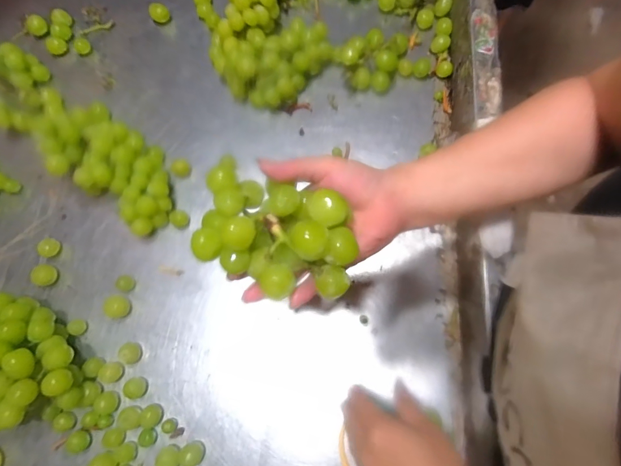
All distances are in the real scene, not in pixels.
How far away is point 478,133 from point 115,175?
41.4 cm

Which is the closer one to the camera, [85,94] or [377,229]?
[377,229]

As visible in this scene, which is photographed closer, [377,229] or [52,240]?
[377,229]

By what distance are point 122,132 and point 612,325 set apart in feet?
1.835

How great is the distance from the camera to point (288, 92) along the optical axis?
55.0 cm

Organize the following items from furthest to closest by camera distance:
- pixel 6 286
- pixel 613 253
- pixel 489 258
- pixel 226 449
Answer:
pixel 6 286
pixel 226 449
pixel 489 258
pixel 613 253

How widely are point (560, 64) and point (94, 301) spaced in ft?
5.967

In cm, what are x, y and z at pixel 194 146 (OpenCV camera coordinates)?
(-17.3, -13.0, 56.8)

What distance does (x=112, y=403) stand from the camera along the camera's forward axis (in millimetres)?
444

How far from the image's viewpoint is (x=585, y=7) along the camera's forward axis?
55.19 inches

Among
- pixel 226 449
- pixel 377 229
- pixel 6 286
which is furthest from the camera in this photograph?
pixel 6 286

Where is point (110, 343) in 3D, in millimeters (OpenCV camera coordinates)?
(-248, 137, 476)

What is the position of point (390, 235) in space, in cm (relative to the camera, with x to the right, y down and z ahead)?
(6.4, 0.2, 29.8)

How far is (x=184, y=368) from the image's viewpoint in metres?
0.462

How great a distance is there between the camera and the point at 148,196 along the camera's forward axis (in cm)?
48.4

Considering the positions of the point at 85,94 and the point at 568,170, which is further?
the point at 85,94

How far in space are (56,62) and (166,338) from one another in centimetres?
46.9

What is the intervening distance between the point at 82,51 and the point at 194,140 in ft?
0.757

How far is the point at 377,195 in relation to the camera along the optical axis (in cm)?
29.5

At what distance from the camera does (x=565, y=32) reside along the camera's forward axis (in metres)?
1.419

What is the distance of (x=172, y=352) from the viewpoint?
468 millimetres

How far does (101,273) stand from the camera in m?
0.514

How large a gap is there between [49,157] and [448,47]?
1.824ft
